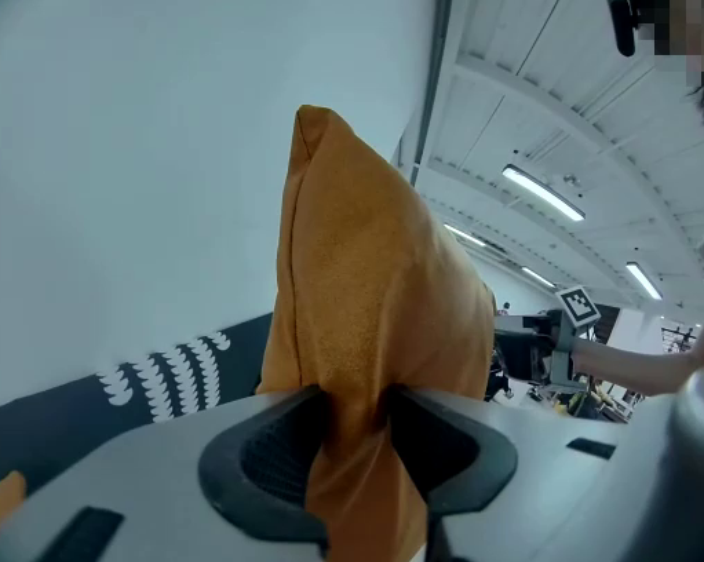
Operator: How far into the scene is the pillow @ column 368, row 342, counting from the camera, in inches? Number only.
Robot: 4.1
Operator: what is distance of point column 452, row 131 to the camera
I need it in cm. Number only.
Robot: 211.7
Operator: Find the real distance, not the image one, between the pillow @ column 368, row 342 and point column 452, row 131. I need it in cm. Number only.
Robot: 302.6
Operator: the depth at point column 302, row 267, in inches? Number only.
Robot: 4.3
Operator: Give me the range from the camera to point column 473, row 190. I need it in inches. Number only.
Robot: 115.2
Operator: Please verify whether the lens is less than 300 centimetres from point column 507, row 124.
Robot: Yes.
